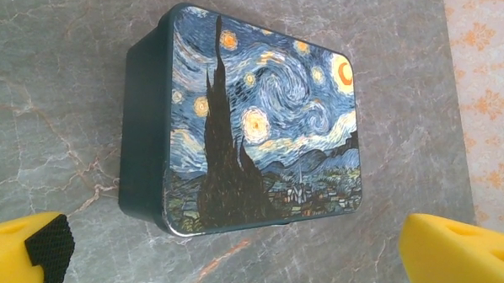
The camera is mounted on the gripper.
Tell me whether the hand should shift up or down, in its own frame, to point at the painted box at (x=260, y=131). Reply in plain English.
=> Shift down.
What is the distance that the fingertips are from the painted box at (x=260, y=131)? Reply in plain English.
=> Something like 11.7 centimetres.
